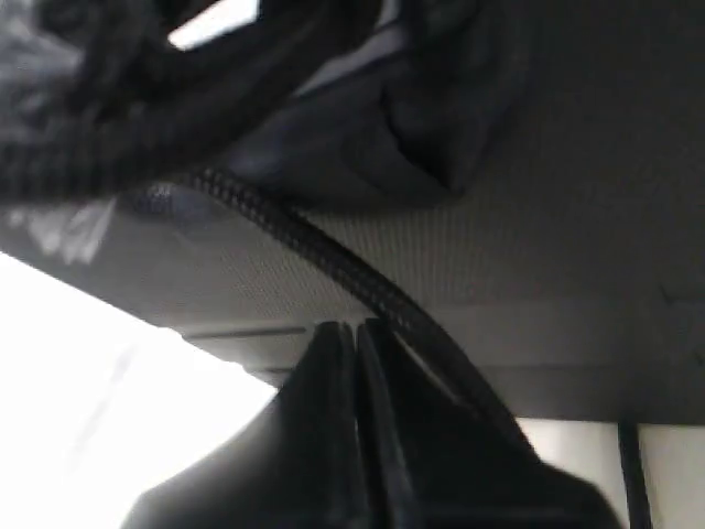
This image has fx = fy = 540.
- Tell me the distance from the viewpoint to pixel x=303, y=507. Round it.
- 5 cm
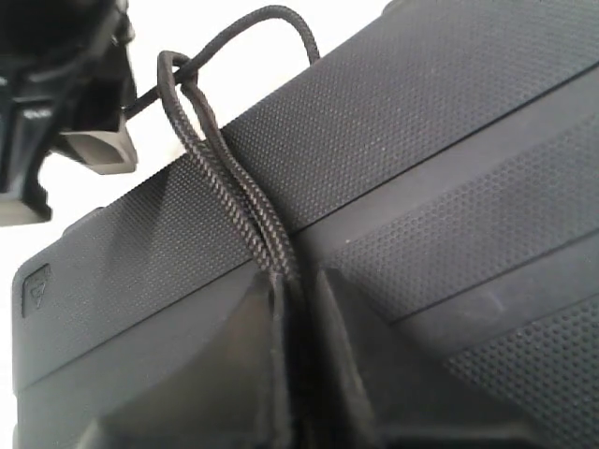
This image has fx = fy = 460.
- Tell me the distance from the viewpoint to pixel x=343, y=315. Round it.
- 9 cm
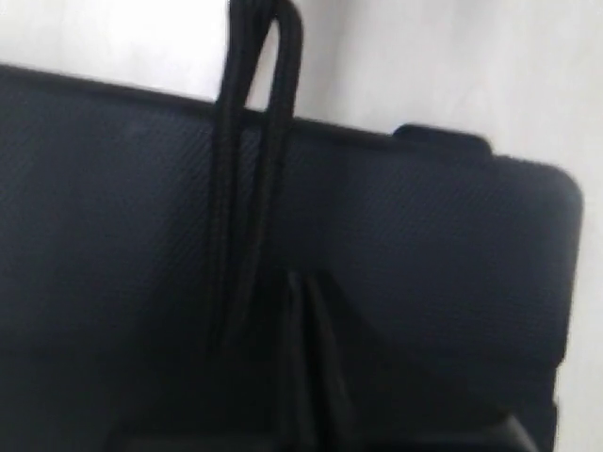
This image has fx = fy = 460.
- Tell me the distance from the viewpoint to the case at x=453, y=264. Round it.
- 13 cm
